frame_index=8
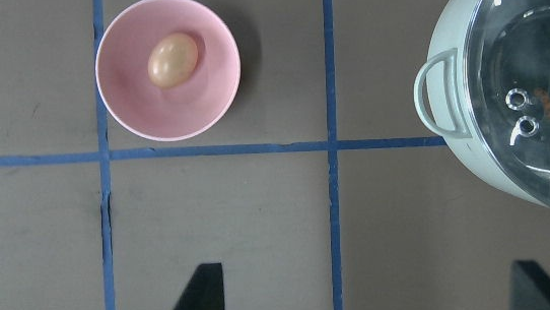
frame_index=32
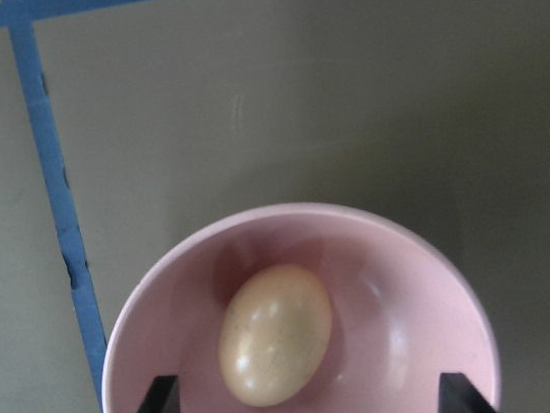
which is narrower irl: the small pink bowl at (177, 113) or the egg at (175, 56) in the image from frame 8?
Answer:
egg
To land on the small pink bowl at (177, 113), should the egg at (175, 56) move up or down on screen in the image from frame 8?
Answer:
down
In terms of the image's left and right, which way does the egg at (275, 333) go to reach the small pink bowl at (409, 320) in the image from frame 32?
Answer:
right
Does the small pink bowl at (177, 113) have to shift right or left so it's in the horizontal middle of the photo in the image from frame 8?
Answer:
right
